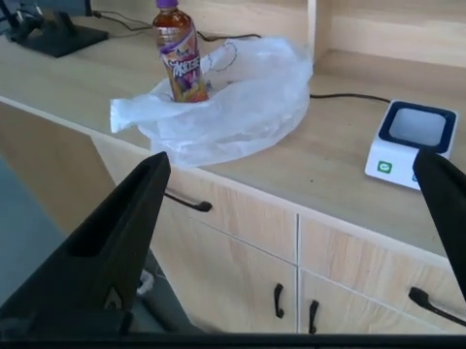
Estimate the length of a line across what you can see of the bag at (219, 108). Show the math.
Physical size ≈ 25.2 cm
Edge pixels: (152, 143), (310, 62)
Size in pixels = sqrt((310 - 152)^2 + (143 - 62)^2) = 178 px
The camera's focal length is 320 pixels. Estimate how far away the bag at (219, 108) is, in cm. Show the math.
Depth = focal length * physical size / size in pixels = 320 * 25.2 / 178 = 45.3 cm
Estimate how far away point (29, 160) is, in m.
1.180
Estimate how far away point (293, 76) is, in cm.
44.9
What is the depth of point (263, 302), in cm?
67.5
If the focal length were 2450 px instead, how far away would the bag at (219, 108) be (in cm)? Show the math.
Depth = focal length * physical size / size in pixels = 2450 * 25.2 / 178 = 346.9 cm
